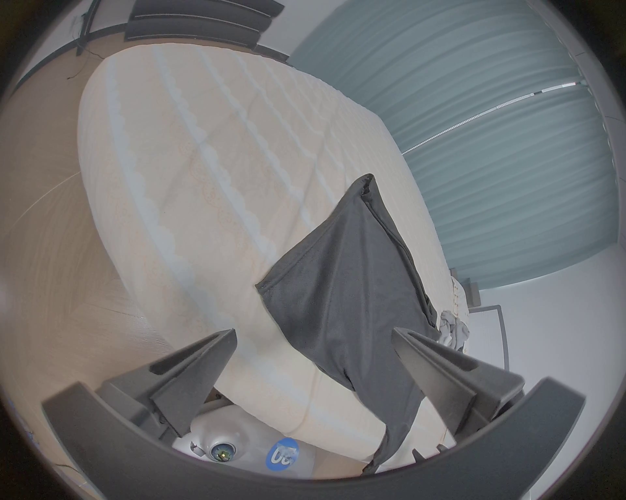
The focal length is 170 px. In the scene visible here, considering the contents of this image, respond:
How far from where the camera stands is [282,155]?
212 millimetres

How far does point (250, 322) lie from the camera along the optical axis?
13.8 centimetres

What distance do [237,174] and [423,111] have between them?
5.459ft

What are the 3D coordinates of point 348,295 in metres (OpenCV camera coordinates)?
(0.051, 0.064, 0.226)

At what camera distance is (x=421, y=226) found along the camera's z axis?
2.359 ft

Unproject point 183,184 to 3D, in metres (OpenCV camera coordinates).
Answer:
(-0.114, -0.058, 0.121)

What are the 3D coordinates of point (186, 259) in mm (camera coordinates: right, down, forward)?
(-100, 8, 115)

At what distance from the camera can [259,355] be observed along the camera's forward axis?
13.5 cm

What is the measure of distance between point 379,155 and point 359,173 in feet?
0.965

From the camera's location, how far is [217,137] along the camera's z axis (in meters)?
0.150

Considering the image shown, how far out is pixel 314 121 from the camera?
0.294 metres

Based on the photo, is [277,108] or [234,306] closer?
[234,306]

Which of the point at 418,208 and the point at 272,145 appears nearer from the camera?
the point at 272,145

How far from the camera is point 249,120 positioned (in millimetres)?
186

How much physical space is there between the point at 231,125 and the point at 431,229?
1195 millimetres

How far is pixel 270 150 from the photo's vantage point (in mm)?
199

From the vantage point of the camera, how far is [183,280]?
0.366 ft

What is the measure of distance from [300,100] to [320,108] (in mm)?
74

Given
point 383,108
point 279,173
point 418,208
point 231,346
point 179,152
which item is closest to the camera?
point 231,346

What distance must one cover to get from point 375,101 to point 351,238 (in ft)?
5.329

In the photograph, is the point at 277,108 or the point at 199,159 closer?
the point at 199,159

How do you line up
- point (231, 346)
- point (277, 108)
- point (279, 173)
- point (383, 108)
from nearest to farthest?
point (231, 346)
point (279, 173)
point (277, 108)
point (383, 108)

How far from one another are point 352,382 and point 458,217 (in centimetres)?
174.0
